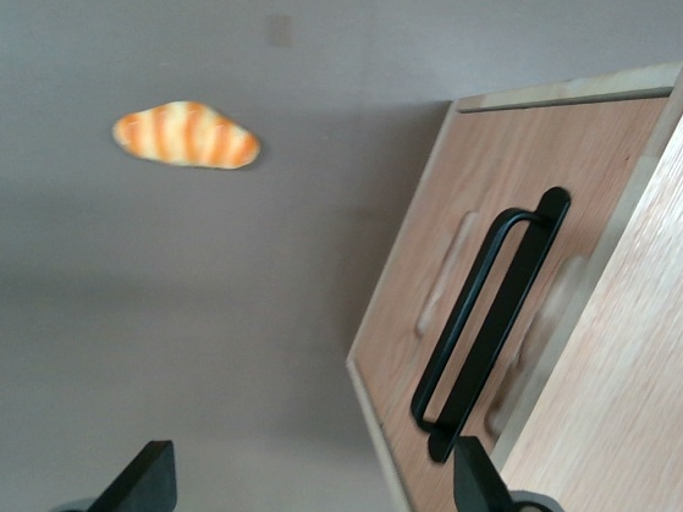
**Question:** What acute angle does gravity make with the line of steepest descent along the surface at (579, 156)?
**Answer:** ~2°

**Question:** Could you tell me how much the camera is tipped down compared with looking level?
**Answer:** ~72°

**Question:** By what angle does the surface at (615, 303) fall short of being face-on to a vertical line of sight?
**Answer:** ~0°

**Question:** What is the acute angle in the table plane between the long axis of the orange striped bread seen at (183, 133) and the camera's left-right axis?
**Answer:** ~5°

